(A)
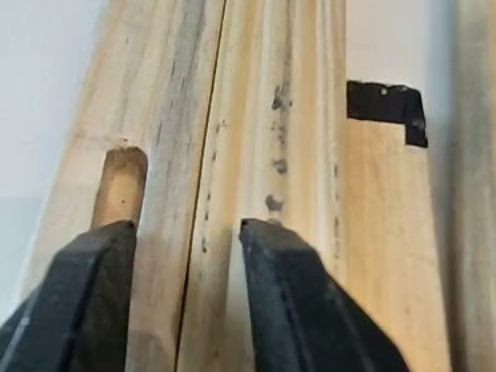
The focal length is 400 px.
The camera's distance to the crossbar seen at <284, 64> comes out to 13 centimetres.
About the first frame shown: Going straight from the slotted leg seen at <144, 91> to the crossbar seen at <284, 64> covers 4 centimetres.
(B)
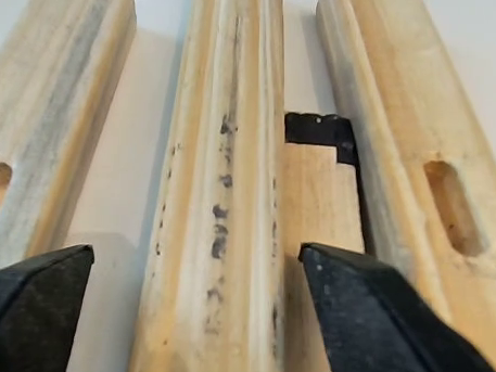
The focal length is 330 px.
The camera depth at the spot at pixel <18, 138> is 10 centimetres.
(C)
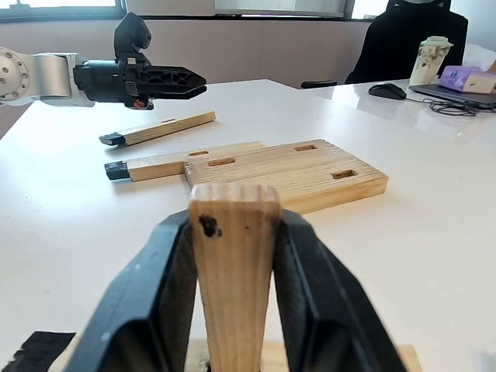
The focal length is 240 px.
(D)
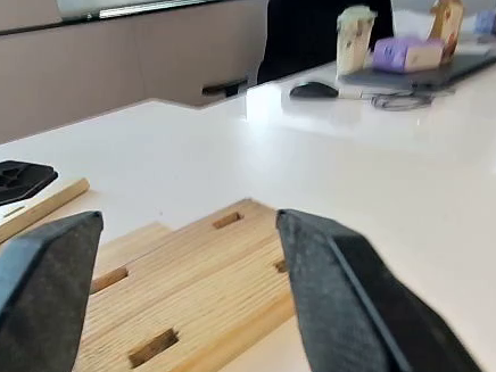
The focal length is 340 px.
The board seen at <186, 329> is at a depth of 23 centimetres.
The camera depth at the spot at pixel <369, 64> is 100 centimetres.
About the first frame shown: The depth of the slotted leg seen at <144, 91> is 12 centimetres.
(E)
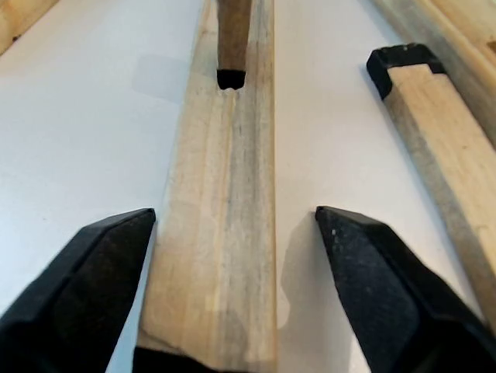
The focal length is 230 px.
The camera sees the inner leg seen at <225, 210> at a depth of 9 centimetres.
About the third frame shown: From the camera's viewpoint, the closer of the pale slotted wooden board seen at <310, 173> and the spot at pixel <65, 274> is the spot at pixel <65, 274>.
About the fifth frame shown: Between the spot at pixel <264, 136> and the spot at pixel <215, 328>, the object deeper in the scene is the spot at pixel <264, 136>.
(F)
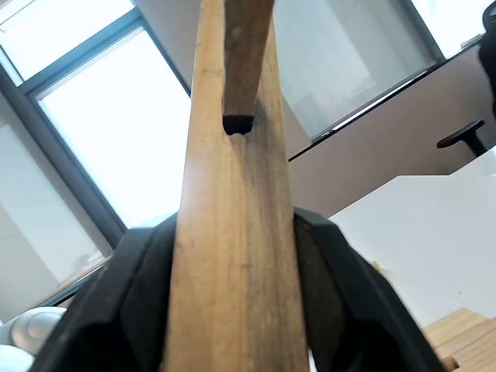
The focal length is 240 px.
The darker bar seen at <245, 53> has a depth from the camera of 7 centimetres.
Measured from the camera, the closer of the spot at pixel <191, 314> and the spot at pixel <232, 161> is the spot at pixel <191, 314>.
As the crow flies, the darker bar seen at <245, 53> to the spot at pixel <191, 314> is 8 centimetres.
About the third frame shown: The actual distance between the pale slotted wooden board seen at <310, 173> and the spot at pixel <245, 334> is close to 21 centimetres.
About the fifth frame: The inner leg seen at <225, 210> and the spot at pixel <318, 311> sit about 5 centimetres from each other.
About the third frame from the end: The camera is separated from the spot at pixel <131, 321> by 24 centimetres.
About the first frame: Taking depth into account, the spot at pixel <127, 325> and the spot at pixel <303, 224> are 5 centimetres apart.
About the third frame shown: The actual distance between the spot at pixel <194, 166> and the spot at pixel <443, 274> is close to 26 centimetres.
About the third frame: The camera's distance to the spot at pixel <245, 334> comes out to 10 centimetres.
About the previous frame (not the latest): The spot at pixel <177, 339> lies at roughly 7 centimetres from the camera.
